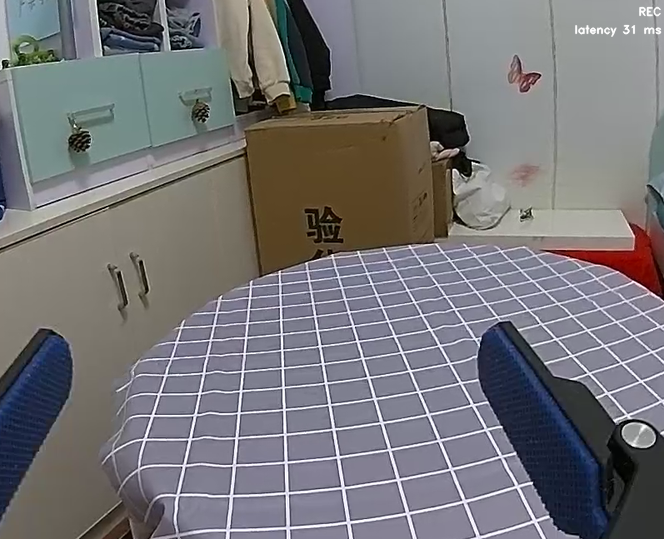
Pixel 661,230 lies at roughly 148.2cm from the camera.
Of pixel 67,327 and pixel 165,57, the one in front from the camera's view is pixel 67,327.
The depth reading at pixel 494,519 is 29.7cm.
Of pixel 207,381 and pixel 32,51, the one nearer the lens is pixel 207,381.
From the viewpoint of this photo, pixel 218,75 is 139.8cm away.
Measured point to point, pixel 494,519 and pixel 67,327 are 87.1cm apart.
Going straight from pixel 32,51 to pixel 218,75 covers 55.6cm.
